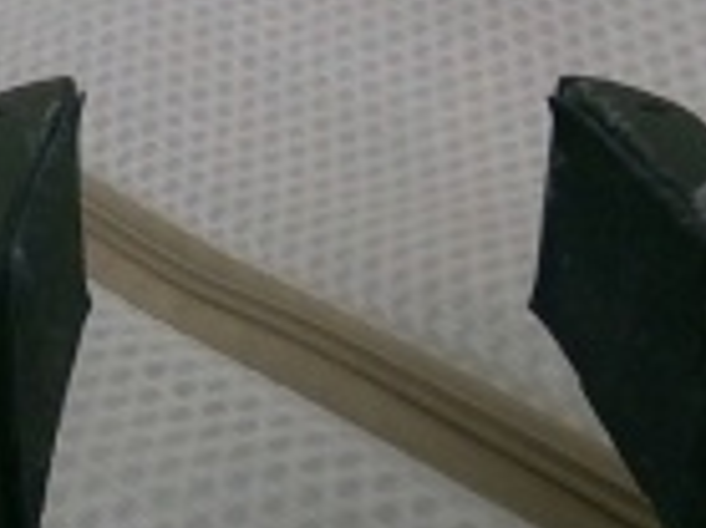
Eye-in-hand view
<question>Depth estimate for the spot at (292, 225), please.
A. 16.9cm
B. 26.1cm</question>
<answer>A.</answer>
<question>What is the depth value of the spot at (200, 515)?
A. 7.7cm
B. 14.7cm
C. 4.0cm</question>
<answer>B.</answer>
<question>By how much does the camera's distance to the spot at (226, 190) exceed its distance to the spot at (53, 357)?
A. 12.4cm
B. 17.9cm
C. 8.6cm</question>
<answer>C.</answer>
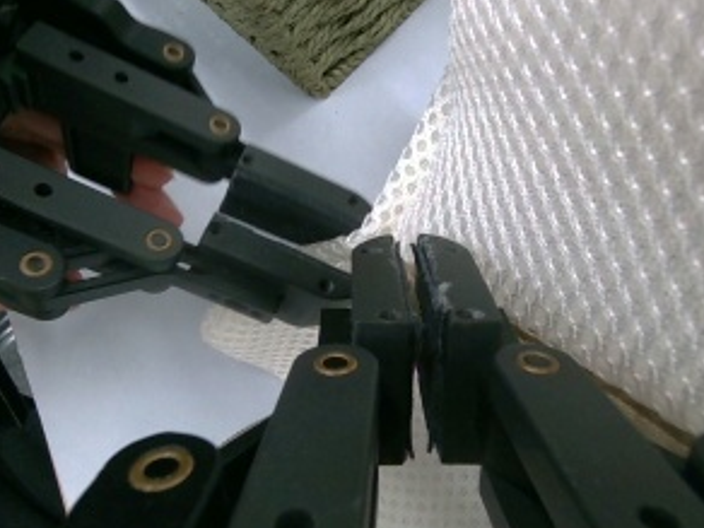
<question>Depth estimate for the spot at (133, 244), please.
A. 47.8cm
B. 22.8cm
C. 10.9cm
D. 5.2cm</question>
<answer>C.</answer>
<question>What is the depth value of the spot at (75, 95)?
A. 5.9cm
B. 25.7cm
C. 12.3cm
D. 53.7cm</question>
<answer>C.</answer>
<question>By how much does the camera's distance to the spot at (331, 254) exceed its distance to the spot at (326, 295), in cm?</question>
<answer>2.5cm</answer>
